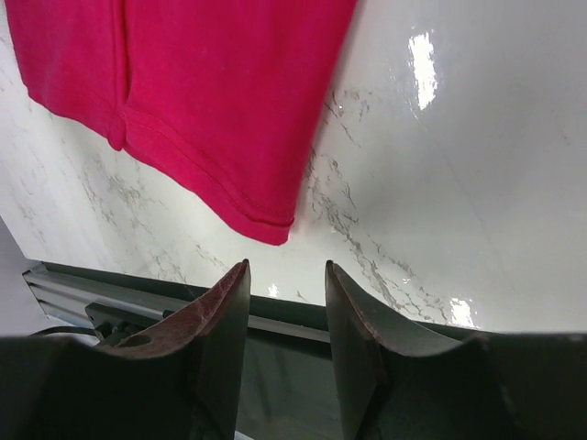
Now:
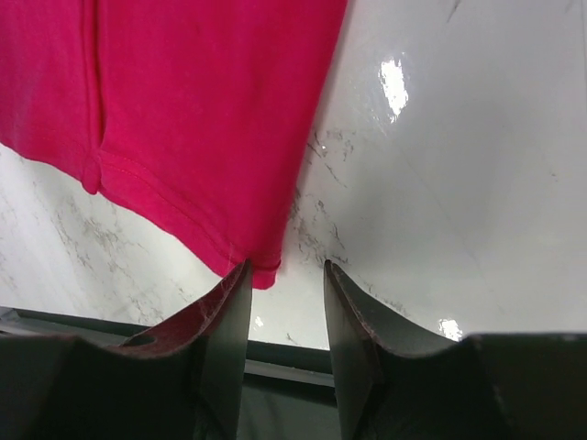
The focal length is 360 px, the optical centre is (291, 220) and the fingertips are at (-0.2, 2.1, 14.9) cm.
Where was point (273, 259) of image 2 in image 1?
[287, 217]
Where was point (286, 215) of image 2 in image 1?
[301, 175]
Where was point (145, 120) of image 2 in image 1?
[169, 77]
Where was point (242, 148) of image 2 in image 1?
[261, 106]
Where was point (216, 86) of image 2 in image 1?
[239, 44]
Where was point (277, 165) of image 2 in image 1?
[294, 123]
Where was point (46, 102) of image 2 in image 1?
[75, 58]
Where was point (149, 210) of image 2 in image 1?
[170, 167]
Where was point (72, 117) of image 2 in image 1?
[100, 74]
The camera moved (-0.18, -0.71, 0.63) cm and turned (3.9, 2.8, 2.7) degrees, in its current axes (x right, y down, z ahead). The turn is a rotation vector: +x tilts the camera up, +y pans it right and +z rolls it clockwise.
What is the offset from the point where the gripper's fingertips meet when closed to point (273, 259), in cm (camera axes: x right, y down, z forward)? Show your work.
Same point in image 1: (287, 217)
Lens distortion: small
With the camera's turn undone = (287, 217) rotated by (-3.9, -2.8, -2.7) degrees = (270, 242)
Parallax in y = 242 − 259 = -17 px
Pixels from centre = 242 − 220 = 22 px
Depth = (focal length × move down − pixels from centre × move ahead) ÷ parallax = (360 × (-0.71) − 22 × 0.63) ÷ (-17) = (-255.6 − 13.86) ÷ (-17) = -269.46 ÷ (-17) = 15.9 cm
Right of the camera = (x − centre x) × depth ÷ focal length = (273 − 291) × 15.9 ÷ 360 = -0.8 cm
Down from the camera = (y − centre y) × depth ÷ focal length = (259 − 220) × 15.9 ÷ 360 = 1.7 cm
From the fingertips = (right, down, depth) − fingertips = (-0.8, 1.7, 15.9) − (-0.2, 2.1, 14.9) = (-0.6, -0.4, 1.0) cm
Is that point where the fingertips would close? maybe
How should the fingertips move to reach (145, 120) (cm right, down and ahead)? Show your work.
Same point in image 1: (169, 77)
Lens distortion: small
With the camera's turn undone = (169, 77) rotated by (-3.9, -2.8, -2.7) degrees = (146, 109)
Parallax in y = 109 − 120 = -11 px
Pixels from centre = 109 − 220 = -111 px
Depth = (focal length × move down − pixels from centre × move ahead) ÷ parallax = (360 × (-0.71) − (-111) × 0.63) ÷ (-11) = (-255.6 − (-69.93)) ÷ (-11) = -185.67 ÷ (-11) = 16.9 cm
Right of the camera = (x − centre x) × depth ÷ focal length = (145 − 291) × 16.9 ÷ 360 = -6.9 cm
Down from the camera = (y − centre y) × depth ÷ focal length = (120 − 220) × 16.9 ÷ 360 = -4.7 cm
From the fingertips = (right, down, depth) − fingertips = (-6.9, -4.7, 16.9) − (-0.2, 2.1, 14.9) = (-6.7, -6.8, 2.0) cm
Is that point where the fingertips would close? no
